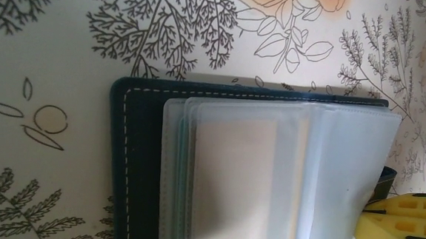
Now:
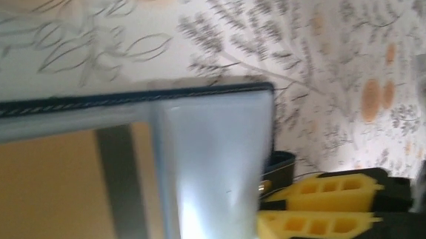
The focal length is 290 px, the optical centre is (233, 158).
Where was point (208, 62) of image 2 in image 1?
[350, 73]
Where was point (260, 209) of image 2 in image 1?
[363, 211]
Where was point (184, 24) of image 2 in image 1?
[344, 37]
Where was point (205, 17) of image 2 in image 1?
[356, 34]
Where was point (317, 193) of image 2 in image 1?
[418, 209]
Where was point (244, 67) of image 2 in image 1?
[369, 84]
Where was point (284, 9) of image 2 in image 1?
[405, 40]
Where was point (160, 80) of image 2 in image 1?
[319, 80]
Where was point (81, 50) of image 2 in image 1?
[281, 43]
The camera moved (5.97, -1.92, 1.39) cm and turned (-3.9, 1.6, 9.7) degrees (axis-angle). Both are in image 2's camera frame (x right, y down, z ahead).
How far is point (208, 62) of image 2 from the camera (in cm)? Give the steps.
Same point in image 1: (350, 73)
Lens distortion: small
Corrected for the turn = (350, 73) rotated by (3.9, -1.6, -9.7) degrees = (326, 34)
Disparity in x = 326 − 208 = 118 px
Pixels from centre = 326 − 233 = 93 px
Depth = (focal length × move right − pixels from centre × move ahead) ÷ disparity = (290 × 5.97 − 93 × 1.39) ÷ 118 = (1731.3 − 129.27) ÷ 118 = 1602.03 ÷ 118 = 13.6 cm
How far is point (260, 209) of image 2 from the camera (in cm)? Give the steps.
Same point in image 1: (363, 211)
Lens distortion: small
Corrected for the turn = (363, 211) rotated by (3.9, -1.6, -9.7) degrees = (358, 169)
Disparity in x = 358 − 260 = 98 px
Pixels from centre = 358 − 233 = 125 px
Depth = (focal length × move right − pixels from centre × move ahead) ÷ disparity = (290 × 5.97 − 125 × 1.39) ÷ 98 = (1731.3 − 173.75) ÷ 98 = 1557.55 ÷ 98 = 15.9 cm
